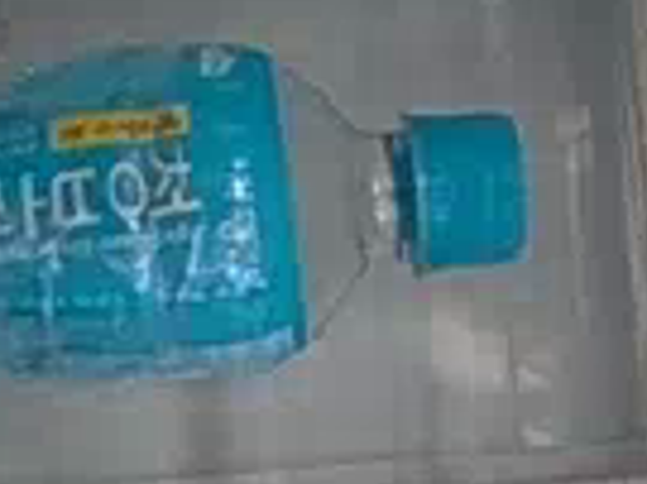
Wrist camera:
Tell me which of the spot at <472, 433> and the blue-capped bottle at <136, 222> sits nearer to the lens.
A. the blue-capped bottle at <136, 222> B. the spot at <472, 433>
A

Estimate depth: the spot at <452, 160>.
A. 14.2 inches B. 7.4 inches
B

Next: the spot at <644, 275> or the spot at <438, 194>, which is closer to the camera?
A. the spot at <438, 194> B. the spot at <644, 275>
A

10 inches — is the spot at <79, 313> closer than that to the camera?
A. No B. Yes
B

